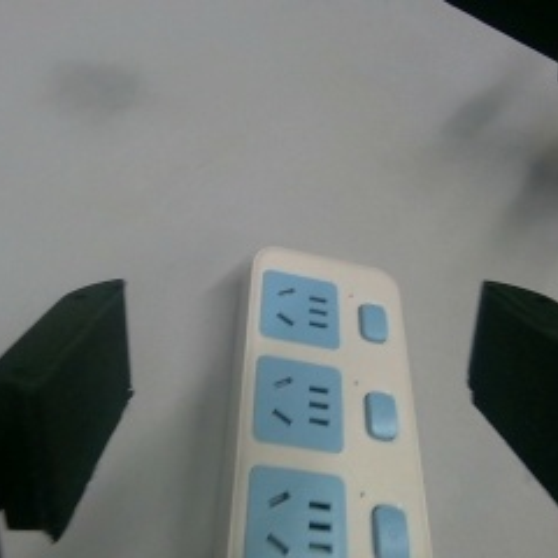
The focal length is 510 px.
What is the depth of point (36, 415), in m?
0.065
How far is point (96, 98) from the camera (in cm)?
30.3
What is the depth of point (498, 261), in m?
0.305
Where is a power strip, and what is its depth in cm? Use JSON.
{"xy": [326, 501], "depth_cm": 17.2}
